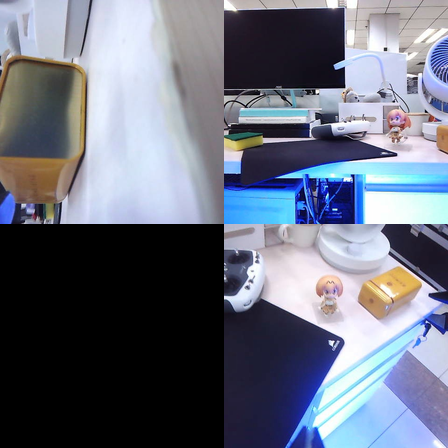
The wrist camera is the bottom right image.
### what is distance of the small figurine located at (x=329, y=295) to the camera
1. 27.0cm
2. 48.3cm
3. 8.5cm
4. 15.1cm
2

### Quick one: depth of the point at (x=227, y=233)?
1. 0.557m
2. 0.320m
1

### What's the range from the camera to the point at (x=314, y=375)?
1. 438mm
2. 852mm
1

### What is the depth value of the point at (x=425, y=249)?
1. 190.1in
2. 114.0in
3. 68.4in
3

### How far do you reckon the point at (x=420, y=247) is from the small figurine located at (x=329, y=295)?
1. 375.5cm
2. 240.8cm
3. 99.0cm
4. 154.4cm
4

